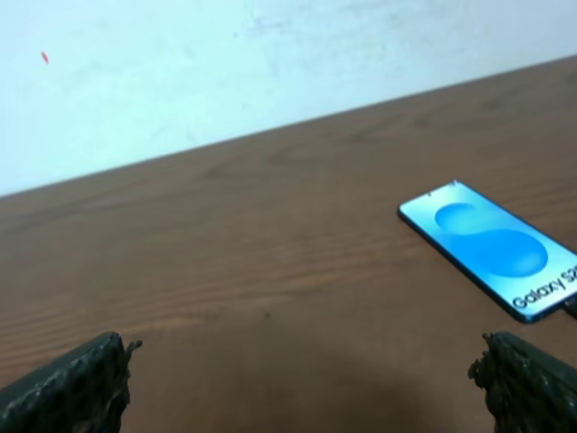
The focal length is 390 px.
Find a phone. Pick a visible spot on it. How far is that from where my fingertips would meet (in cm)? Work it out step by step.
Where the fingertips would meet: at (298, 355), depth ≈ 9.5 cm
Phone: at (533, 276), depth ≈ 27.9 cm
Forward = object depth - fingertip depth = 27.9 - 9.5 = 18.4 cm
Right of the fingertips ≈ 16.7 cm
Down from the fingertips ≈ 0.9 cm
Total distance = √(forward² + right² + down²) = √(18.4² + 16.7² + 0.9²) = 24.9 cm
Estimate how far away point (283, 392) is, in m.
0.249
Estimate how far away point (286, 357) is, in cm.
27.0
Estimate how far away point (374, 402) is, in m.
0.235
